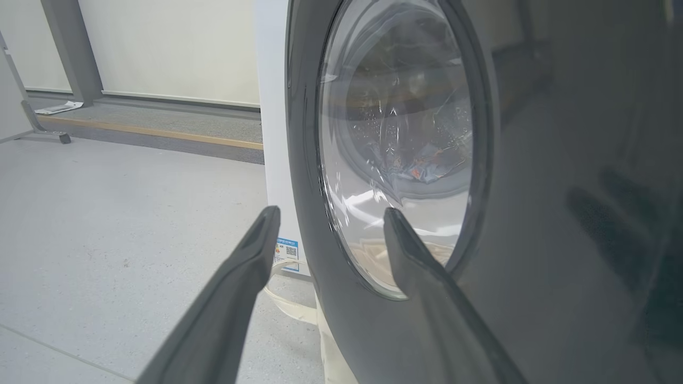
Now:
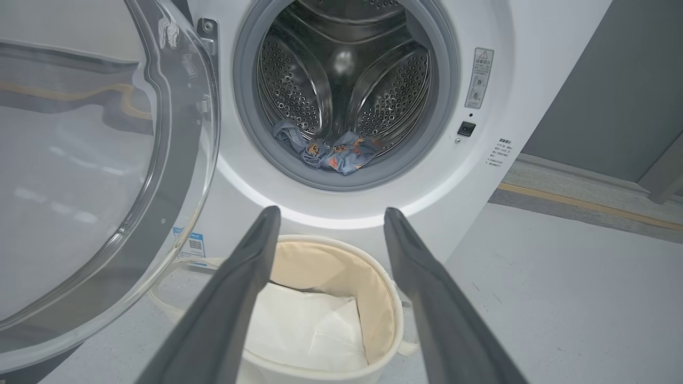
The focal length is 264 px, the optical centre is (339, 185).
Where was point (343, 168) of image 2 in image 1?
[425, 178]
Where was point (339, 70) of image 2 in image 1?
[414, 92]
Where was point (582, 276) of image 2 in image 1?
out of view
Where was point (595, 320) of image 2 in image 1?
out of view
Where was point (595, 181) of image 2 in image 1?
out of view
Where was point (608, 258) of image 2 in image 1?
out of view
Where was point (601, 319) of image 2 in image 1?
out of view
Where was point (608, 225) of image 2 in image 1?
out of view
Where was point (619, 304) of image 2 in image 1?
out of view
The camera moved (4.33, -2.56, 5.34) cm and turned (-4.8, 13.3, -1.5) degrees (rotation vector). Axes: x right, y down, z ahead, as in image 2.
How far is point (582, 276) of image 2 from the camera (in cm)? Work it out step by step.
Same point in image 1: out of view, so can't triangulate
Depth by eye ≈ 93.9 cm
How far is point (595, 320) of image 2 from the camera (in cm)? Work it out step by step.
Same point in image 1: out of view, so can't triangulate
Depth by eye ≈ 77.9 cm
